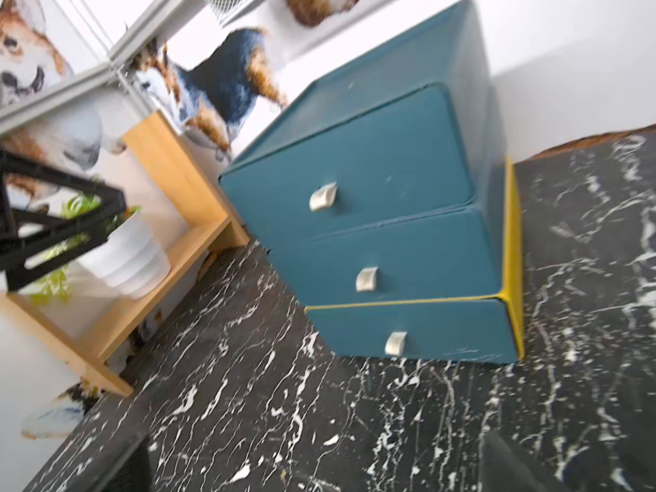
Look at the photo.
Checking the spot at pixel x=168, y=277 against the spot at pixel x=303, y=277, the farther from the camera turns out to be the spot at pixel x=168, y=277.
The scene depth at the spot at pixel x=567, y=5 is 16.2 inches.
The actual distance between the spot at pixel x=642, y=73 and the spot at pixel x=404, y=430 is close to 18.2 inches.
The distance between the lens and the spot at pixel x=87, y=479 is 2.8 inches.
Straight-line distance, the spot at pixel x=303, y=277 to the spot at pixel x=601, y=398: 9.4 inches.
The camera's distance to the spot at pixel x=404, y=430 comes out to 11.5 inches.
